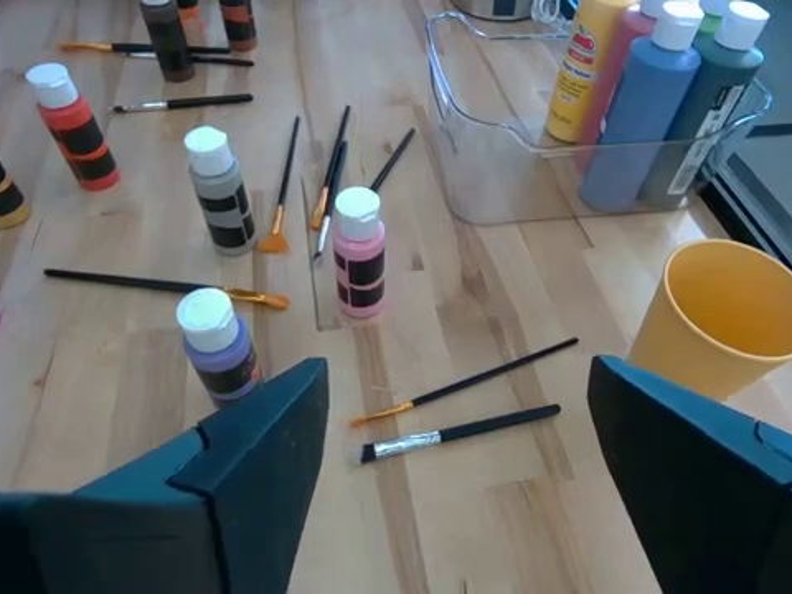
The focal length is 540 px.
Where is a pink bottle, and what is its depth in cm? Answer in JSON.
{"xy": [360, 245], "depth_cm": 33.0}
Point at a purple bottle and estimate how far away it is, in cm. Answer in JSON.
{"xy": [216, 340], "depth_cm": 26.8}
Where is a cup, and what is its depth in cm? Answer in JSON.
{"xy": [730, 324], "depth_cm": 33.2}
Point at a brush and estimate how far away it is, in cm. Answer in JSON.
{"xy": [276, 246], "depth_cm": 42.3}
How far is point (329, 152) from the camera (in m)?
0.502
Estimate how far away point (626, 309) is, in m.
0.409
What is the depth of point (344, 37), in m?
0.635
